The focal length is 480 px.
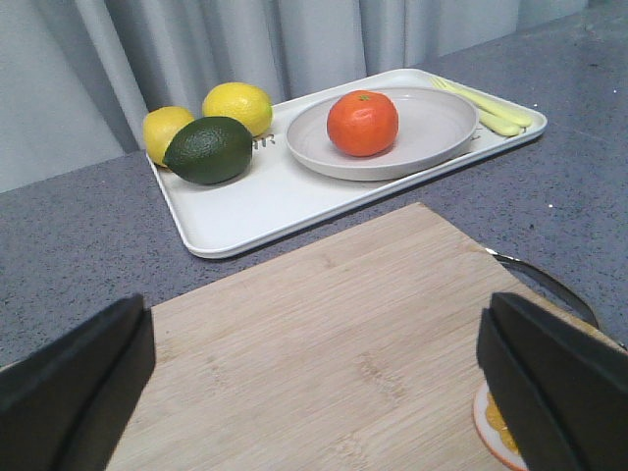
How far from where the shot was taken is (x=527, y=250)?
1.142 ft

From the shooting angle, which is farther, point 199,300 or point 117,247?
point 117,247

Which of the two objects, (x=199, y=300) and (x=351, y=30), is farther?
(x=351, y=30)

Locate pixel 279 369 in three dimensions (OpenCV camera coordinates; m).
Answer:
(-0.020, 0.087, 0.271)

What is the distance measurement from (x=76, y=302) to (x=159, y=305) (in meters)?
0.086

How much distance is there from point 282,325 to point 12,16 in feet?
1.387

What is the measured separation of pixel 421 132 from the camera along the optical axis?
1.702ft

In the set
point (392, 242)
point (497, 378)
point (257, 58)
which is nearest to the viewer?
point (497, 378)

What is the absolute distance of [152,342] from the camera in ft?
0.332

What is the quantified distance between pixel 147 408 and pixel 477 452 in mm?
169

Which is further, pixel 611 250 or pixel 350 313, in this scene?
pixel 611 250

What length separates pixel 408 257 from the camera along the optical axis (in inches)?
13.20

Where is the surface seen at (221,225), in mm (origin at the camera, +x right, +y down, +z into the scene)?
(-82, 10, 423)

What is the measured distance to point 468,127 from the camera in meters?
0.480

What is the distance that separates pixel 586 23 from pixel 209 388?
81.6 cm

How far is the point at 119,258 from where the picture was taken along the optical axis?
16.05 inches

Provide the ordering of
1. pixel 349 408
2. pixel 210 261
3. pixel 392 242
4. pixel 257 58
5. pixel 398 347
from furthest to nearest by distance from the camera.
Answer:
pixel 257 58 > pixel 210 261 > pixel 392 242 > pixel 398 347 > pixel 349 408

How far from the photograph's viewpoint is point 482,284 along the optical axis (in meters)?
0.305

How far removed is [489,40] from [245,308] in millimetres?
664

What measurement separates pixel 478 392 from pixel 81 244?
13.95 inches

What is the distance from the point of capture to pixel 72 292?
0.379 m

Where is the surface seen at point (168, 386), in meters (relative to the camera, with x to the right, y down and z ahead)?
(-0.082, 0.097, 0.272)

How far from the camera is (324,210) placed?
1.313ft
